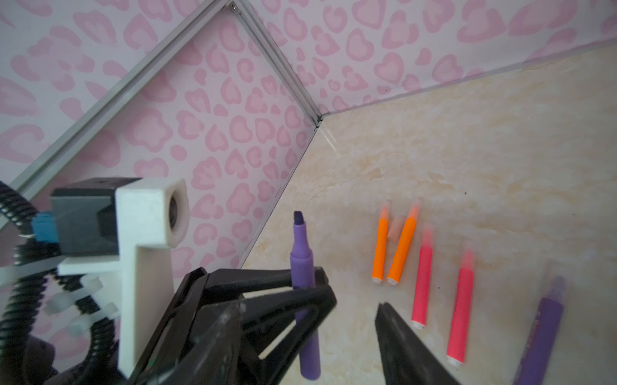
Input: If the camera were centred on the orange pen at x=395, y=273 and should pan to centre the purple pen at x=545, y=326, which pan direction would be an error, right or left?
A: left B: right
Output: A: left
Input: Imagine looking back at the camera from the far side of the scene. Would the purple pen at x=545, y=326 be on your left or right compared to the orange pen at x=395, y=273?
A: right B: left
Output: B: left
